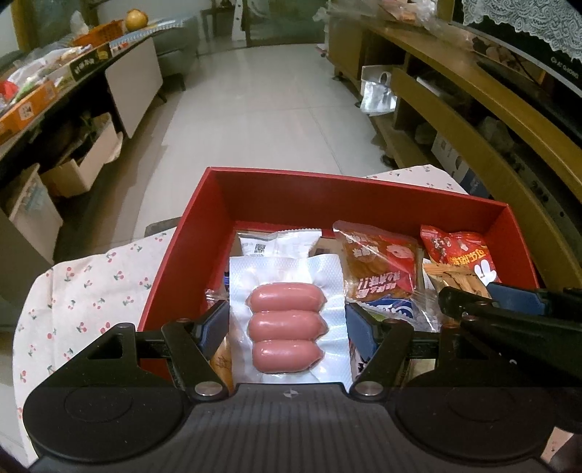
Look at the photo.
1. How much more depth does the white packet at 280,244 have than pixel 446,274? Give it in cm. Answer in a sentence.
Along the depth axis, the white packet at 280,244 lies beyond pixel 446,274 by 4.8 cm.
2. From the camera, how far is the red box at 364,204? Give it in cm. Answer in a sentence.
The red box at 364,204 has a depth from the camera of 22.3 cm.
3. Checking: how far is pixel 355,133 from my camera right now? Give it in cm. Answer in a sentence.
In camera coordinates, pixel 355,133 has a depth of 88.4 cm.
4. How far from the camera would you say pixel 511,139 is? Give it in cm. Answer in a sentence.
Seen from the camera, pixel 511,139 lies at a depth of 28.0 cm.
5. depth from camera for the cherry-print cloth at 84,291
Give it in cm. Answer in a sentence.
Seen from the camera, the cherry-print cloth at 84,291 lies at a depth of 21.8 cm.
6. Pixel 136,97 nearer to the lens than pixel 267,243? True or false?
false
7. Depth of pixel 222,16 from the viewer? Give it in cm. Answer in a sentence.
The image puts pixel 222,16 at a depth of 208.1 cm.
